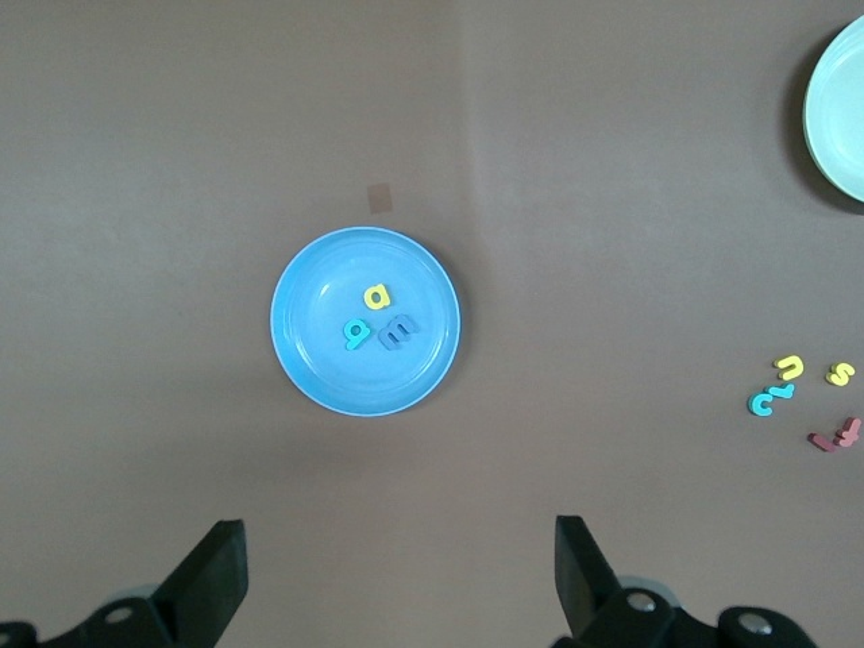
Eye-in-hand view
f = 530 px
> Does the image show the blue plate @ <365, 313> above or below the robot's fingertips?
above
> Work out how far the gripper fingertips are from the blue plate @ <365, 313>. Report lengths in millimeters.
410
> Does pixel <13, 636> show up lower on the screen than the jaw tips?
yes
